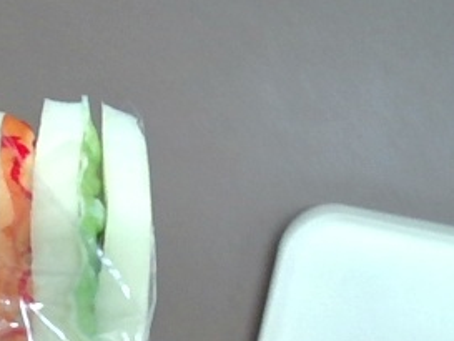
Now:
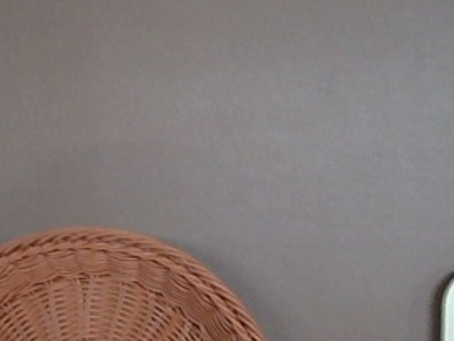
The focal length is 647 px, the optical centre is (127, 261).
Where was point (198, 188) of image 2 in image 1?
[3, 37]
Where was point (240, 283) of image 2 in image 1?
hidden
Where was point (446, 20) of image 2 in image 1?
out of view
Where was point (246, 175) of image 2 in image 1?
[67, 32]
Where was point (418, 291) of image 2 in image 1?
[256, 226]
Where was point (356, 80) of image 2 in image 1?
out of view
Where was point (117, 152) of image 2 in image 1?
out of view
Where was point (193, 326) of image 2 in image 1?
out of view
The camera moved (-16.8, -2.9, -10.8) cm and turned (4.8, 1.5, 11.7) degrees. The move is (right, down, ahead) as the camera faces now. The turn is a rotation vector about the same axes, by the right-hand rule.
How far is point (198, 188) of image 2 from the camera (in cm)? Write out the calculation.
Match in image 1: (3, 37)
Lens distortion: small
Corrected for the turn = (3, 37) rotated by (-4.8, -1.5, -11.7) degrees = (-48, 125)
Parallax in x = -48 - 198 = -246 px
Pixels from centre = -48 - 127 = -175 px
Depth = (focal length * move right - pixels from centre * move ahead) / parallax = (647 * (-16.8) - (-175) * (-10.8)) / (-246) = (-10869.6 - 1890) / (-246) = -12759.6 / (-246) = 51.9 cm
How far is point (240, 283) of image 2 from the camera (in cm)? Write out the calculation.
Match in image 1: hidden, so can't triangulate
Depth ~ 52.2 cm
